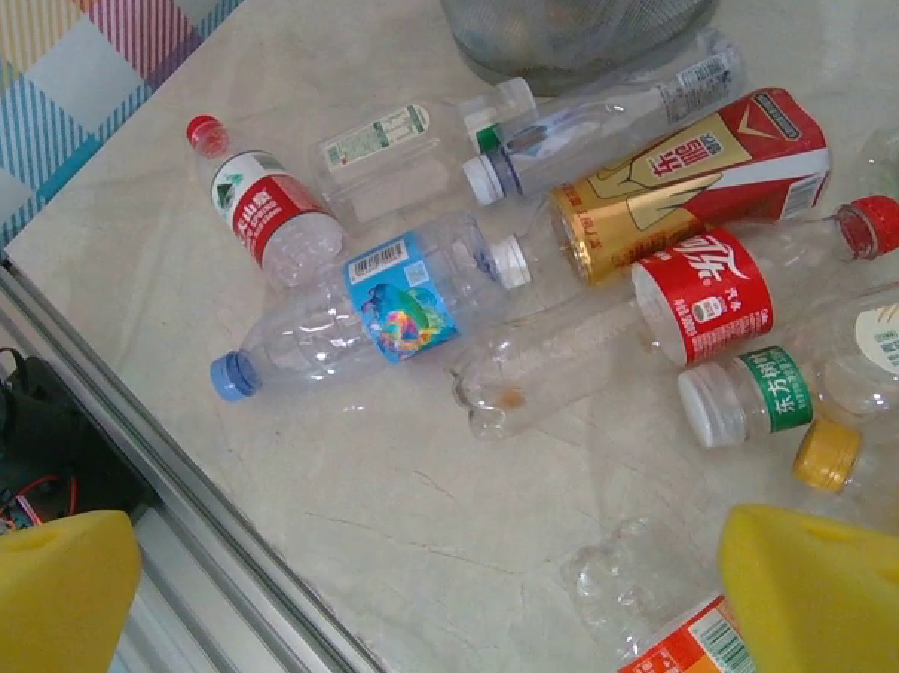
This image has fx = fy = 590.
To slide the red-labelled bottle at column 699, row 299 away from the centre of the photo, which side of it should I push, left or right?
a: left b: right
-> a: left
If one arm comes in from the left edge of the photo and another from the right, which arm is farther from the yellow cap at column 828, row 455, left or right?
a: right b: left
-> b: left
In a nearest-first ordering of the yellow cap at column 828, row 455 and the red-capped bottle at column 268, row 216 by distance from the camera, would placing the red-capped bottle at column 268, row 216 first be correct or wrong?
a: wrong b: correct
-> a: wrong
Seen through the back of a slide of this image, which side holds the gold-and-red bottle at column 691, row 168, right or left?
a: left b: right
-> a: left
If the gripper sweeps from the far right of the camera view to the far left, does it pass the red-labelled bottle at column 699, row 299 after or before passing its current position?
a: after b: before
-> b: before
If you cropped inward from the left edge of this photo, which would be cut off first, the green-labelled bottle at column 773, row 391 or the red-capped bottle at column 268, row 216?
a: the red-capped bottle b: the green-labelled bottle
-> a: the red-capped bottle
